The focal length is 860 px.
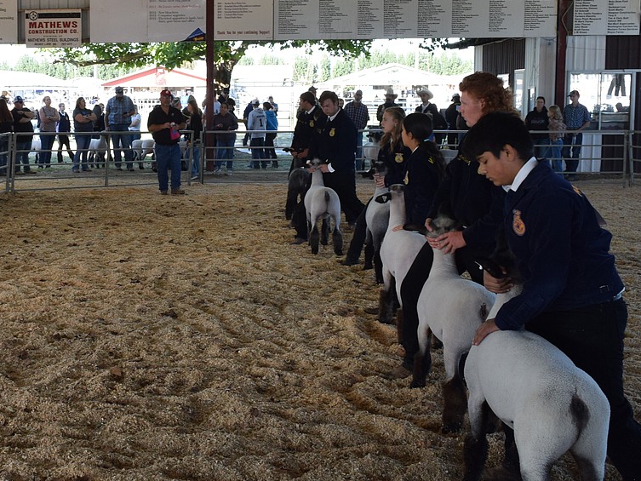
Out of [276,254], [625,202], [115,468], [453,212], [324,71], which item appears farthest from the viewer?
[324,71]

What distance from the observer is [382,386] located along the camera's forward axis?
15.2 feet

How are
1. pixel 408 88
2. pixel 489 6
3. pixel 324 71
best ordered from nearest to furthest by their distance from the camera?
1. pixel 489 6
2. pixel 408 88
3. pixel 324 71

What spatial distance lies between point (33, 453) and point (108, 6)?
15.2 meters

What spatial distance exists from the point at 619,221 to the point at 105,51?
1602 centimetres

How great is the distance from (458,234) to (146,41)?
1468 centimetres

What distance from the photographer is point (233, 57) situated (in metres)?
23.2

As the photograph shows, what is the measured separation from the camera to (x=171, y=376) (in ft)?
15.6

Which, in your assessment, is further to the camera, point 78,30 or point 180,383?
point 78,30

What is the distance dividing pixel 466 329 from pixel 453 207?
2.46 feet

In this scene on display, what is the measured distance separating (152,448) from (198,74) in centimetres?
3979

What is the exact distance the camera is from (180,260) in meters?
8.16

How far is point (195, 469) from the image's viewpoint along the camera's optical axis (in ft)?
11.7

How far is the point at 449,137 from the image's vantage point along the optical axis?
17.7 meters

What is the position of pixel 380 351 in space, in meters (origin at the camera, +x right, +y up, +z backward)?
(0.37, -0.67, -5.30)

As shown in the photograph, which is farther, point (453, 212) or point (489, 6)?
point (489, 6)

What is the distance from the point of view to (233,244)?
9142mm

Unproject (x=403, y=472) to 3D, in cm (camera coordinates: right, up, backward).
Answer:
(34, -95, -359)

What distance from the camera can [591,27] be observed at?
1732 cm

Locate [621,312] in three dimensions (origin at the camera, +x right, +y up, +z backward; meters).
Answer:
(1.03, -0.25, -3.02)

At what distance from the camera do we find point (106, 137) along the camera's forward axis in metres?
15.9

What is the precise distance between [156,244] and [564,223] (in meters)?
6.65

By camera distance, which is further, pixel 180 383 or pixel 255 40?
pixel 255 40
